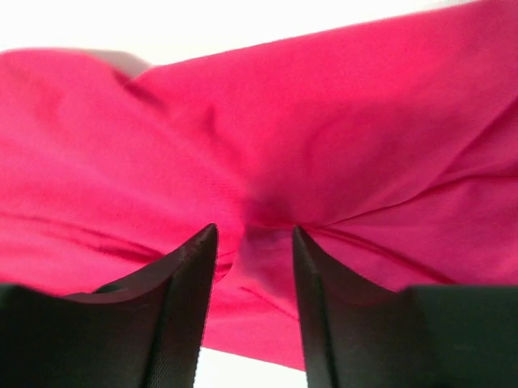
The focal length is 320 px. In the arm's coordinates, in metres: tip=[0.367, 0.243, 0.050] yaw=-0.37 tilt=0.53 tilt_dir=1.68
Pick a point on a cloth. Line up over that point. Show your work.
Cloth: pixel (367, 135)
Spot straight below the gripper: (267, 210)
Gap right in the picture ≈ 0.047 m
Gap up in the picture ≈ 0.043 m
Picture right, in the arm's axes = (cos(yaw), sin(yaw)) = (cos(-0.37), sin(-0.37)) = (0.932, -0.362)
Picture up, in the arm's axes = (-sin(yaw), cos(yaw)) = (0.362, 0.932)
Move = gap right × picture right + gap up × picture up = 0.047 × (0.932, -0.362) + 0.043 × (0.362, 0.932) = (0.059, 0.023) m
Goal = tip + move = (0.367, 0.243) + (0.059, 0.023) = (0.426, 0.266) m
Length of the move = √(0.059² + 0.023²) = 0.063 m
Lined up before the move (within 0.02 m)? 0.063 ≥ 0.02, so no
